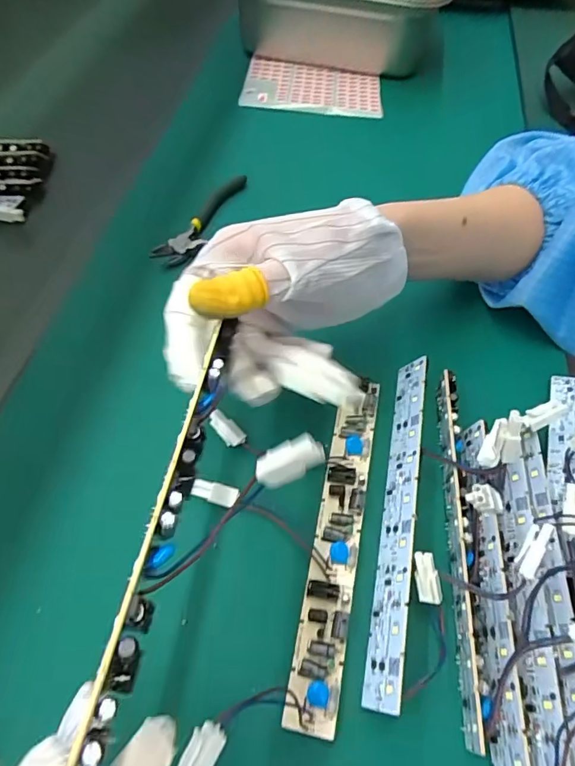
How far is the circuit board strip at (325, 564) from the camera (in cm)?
25.6
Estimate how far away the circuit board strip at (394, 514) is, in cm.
25.8
